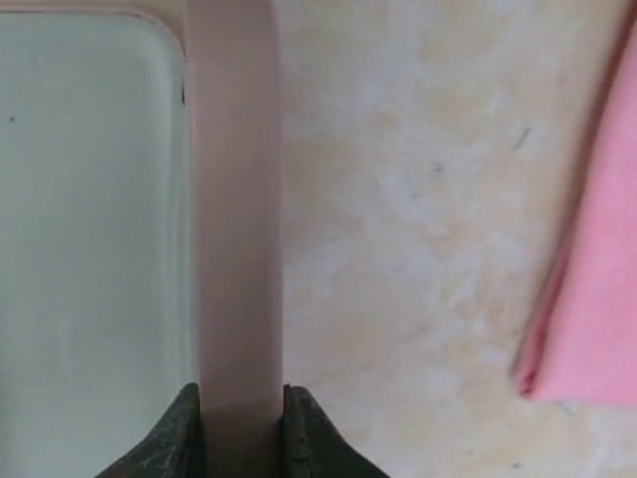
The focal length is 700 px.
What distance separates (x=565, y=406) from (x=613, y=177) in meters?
0.091

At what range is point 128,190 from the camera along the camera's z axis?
0.605 ft

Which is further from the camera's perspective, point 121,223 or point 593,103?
point 593,103

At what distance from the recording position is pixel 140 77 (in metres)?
0.178

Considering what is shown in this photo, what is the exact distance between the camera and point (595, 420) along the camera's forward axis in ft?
0.887

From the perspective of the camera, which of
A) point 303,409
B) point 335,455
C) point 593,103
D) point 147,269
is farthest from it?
point 593,103

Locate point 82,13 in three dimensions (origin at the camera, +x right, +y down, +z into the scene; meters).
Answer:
(-0.058, -0.055, 0.172)

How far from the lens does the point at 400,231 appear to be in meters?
0.219

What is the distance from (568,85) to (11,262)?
0.574ft

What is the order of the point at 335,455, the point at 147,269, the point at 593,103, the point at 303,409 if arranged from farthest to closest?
the point at 593,103 > the point at 147,269 > the point at 303,409 > the point at 335,455

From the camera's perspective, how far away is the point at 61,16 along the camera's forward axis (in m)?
0.170

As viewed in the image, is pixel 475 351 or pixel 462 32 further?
pixel 475 351

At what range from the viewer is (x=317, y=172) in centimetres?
20.4

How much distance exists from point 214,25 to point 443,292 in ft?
0.471

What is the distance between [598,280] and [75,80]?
169mm

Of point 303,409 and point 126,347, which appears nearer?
point 303,409

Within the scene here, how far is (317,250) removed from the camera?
210mm

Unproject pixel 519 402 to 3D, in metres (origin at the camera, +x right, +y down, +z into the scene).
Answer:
(0.073, 0.060, 0.254)

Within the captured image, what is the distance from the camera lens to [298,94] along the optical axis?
19.7 cm

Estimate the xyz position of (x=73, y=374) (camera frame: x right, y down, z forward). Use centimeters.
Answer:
(-7.1, 3.9, 19.3)

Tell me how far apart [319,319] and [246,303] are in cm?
10.4

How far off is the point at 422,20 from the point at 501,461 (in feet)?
0.524

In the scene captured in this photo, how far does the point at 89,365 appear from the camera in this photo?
194 mm
